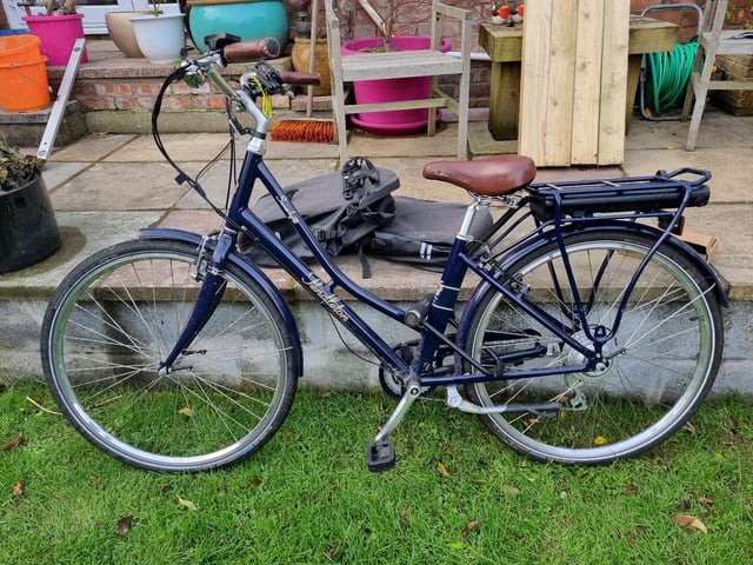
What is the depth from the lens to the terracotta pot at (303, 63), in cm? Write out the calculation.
Opposite edges: (308, 38), (314, 96)
Physical size across the view ≈ 37.4 cm
Size in the image = √((314 − 308)² + (96 − 38)²) = 58 px
Focal length ≈ 620 px
Distance = focal length × physical size / size in the image = 620 × 37.4 / 58 = 399.8 cm
